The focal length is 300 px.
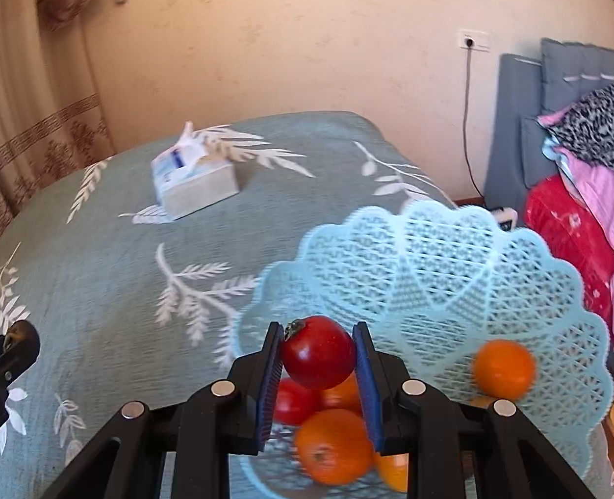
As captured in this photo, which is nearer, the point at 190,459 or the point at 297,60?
the point at 190,459

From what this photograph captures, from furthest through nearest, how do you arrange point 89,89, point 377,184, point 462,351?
point 89,89, point 377,184, point 462,351

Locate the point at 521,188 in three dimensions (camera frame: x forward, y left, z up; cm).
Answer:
(112.6, -99.4, 29.1)

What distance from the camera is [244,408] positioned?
0.231 ft

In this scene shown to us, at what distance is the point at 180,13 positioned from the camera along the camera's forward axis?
74.9cm

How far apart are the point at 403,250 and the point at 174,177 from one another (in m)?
0.262

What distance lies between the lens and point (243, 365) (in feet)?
0.294

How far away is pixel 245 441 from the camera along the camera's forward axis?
6.1 cm

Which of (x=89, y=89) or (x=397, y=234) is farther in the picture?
(x=89, y=89)

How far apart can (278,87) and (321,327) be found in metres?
1.094

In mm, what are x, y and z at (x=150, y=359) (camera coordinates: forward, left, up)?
(203, 124, -85)

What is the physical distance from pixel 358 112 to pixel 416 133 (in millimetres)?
285

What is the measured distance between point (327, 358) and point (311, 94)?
44.07 inches

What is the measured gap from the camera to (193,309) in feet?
0.776

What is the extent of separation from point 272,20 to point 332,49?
0.804ft

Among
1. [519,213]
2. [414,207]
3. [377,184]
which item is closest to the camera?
[414,207]

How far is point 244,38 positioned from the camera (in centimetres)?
86.2

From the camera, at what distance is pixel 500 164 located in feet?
4.026

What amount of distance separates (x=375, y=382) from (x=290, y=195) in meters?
0.286

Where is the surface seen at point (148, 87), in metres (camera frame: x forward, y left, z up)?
(0.892, 0.590, 0.605)

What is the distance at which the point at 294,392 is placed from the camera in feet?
0.449

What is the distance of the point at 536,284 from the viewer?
0.520 feet
